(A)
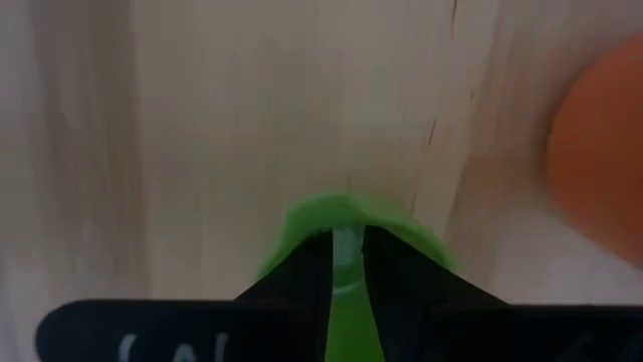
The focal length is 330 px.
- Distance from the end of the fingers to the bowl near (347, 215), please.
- 0.9 cm
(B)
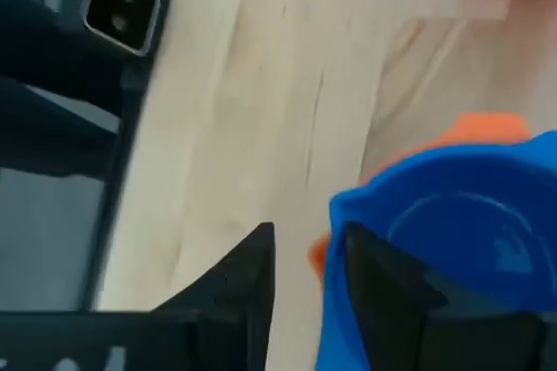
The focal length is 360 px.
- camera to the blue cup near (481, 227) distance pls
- 12.5 cm
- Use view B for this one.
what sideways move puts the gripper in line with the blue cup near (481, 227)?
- 6.1 cm to the right
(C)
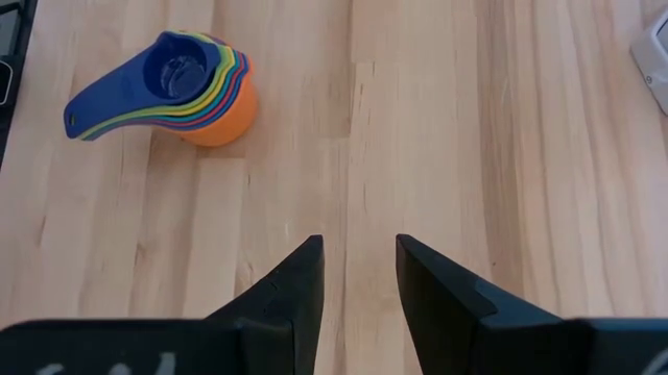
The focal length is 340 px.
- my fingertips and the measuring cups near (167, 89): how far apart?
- 21.6 cm
